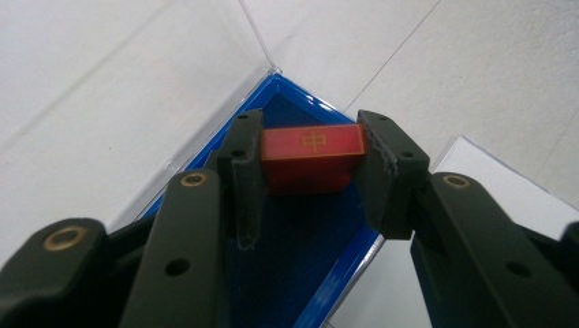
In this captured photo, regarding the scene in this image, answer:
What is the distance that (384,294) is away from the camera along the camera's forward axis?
0.12 m

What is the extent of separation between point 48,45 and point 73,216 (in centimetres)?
10.9

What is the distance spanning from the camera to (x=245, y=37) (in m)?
0.17

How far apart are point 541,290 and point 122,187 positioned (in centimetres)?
15.8

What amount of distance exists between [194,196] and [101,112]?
12.5 cm

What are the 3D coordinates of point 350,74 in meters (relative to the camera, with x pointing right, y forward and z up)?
(0.033, 0.162, 0.049)

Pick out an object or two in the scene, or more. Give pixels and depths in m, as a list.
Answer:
- blue tray (301,252): 0.118 m
- red block (310,155): 0.097 m

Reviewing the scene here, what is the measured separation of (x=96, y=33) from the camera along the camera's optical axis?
17.8 centimetres

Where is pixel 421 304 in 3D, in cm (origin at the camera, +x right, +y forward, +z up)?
(5.4, 12.2, -5.8)

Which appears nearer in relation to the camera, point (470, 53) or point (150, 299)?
point (150, 299)

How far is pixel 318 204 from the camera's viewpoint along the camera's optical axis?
0.12 m

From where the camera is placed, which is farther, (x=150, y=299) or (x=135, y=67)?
(x=135, y=67)

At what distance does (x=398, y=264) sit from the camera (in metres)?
0.13

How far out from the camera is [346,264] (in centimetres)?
11.5

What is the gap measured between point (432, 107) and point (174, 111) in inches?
5.37

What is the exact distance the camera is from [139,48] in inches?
6.82

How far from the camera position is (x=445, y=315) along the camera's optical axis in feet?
0.21
